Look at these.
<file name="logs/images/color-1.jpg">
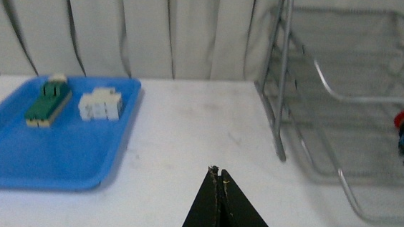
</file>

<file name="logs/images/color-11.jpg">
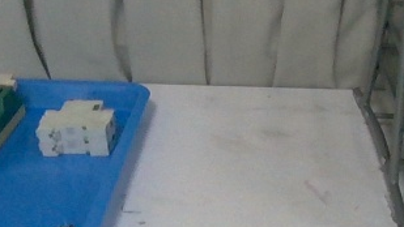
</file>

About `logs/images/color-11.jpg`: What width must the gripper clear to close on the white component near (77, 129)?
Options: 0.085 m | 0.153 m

0.085 m

